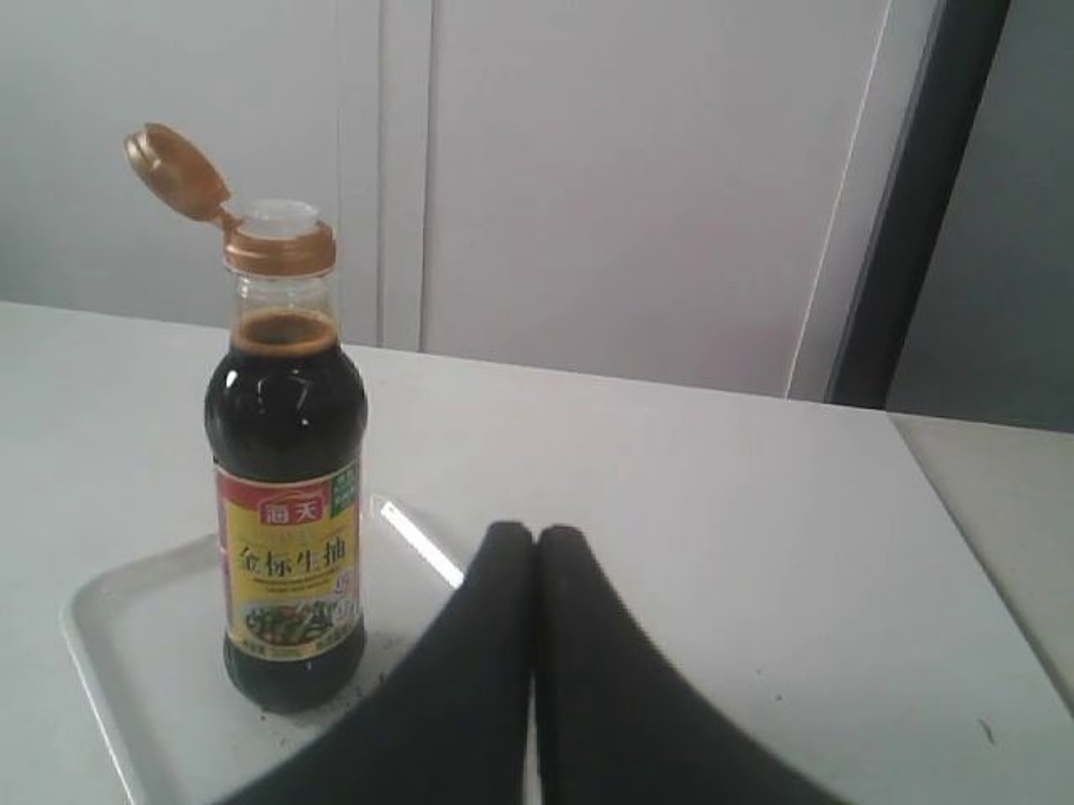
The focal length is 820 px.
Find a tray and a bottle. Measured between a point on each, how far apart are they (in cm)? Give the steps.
Tray: pixel (188, 742), depth ~ 38.0 cm
Bottle: pixel (286, 394), depth ~ 32.8 cm
Difference in the image plane ~ 17.0 cm
Depth difference = 38.0 - 32.8 = 5.2 cm
Total distance = sqrt(difference in the image plane**2 + depth difference**2) = sqrt(17.0**2 + 5.2**2) = 17.8 cm
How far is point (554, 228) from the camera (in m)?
1.079
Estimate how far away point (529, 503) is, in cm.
57.2
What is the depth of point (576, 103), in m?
1.010
